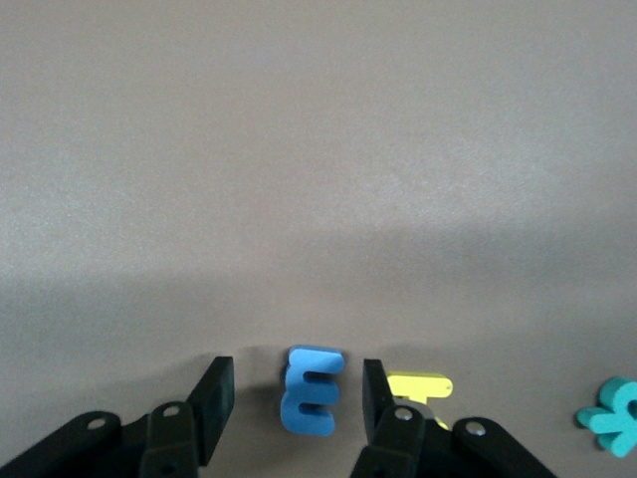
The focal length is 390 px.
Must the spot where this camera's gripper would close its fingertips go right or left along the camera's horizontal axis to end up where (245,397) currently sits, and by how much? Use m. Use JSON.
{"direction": "left", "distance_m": 0.023}

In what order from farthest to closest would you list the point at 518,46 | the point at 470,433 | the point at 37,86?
the point at 518,46 → the point at 37,86 → the point at 470,433

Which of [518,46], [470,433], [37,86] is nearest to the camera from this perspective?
[470,433]

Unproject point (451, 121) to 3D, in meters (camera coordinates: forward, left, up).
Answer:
(0.181, -0.061, 0.057)

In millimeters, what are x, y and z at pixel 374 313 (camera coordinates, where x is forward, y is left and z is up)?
(176, -24, -32)

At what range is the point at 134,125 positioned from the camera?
16.4 cm

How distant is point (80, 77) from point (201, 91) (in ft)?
0.164

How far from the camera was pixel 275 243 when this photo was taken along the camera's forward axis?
0.561 ft

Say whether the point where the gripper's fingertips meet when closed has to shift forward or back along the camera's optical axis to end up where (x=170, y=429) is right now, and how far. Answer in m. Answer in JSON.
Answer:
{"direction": "back", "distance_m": 0.059}

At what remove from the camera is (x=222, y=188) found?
0.552 ft

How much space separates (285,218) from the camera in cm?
17.2

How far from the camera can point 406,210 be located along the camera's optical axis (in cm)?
17.8

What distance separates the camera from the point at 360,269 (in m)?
0.176

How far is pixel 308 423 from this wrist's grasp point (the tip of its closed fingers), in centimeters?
1.6

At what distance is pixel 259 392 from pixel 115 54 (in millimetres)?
159

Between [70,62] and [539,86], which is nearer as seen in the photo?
[70,62]

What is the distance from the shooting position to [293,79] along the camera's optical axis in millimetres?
172

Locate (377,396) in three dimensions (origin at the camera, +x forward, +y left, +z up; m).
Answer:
(0.128, -0.019, -0.051)

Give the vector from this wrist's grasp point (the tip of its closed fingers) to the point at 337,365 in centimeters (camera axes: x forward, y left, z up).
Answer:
(0.2, -1.7, 0.9)

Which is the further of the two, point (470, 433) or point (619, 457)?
point (619, 457)

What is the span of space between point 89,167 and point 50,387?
3.67 inches

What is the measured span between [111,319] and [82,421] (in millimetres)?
63

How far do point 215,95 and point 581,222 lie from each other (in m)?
0.185

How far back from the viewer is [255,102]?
0.170 m

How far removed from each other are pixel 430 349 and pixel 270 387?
0.248ft

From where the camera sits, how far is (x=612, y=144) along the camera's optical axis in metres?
0.192
